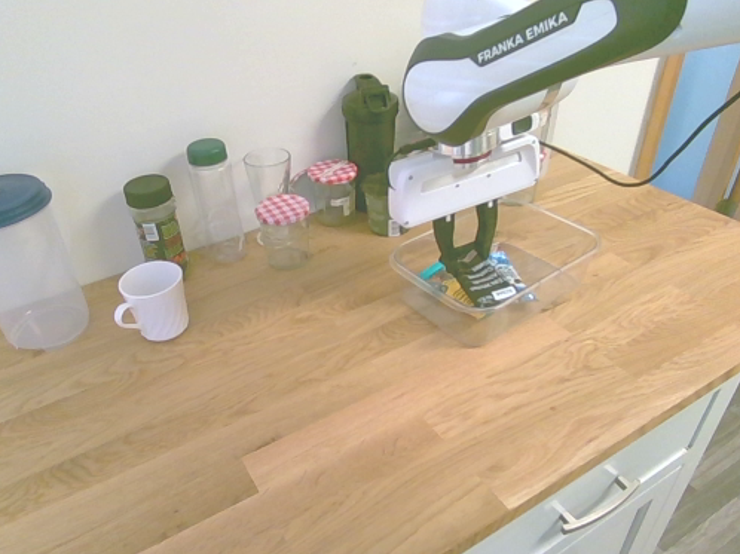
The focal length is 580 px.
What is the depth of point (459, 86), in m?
0.490
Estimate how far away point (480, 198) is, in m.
0.715
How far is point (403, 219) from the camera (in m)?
0.687
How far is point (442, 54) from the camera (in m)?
0.495
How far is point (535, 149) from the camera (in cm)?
70.4
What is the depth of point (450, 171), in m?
0.684
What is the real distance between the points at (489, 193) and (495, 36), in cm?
28.6
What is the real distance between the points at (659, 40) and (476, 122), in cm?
15.3
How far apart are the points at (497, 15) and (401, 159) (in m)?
0.174
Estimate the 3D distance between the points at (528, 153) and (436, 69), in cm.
25.8
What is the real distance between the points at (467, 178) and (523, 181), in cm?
8.5
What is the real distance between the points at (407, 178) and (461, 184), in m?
0.075
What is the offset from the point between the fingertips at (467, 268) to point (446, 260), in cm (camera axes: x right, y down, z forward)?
-3.2, -0.9, -1.9
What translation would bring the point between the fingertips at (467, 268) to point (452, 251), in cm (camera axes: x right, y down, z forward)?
-2.8, -1.9, -3.6
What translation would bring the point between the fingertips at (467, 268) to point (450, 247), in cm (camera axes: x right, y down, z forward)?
-3.1, -2.5, -4.1
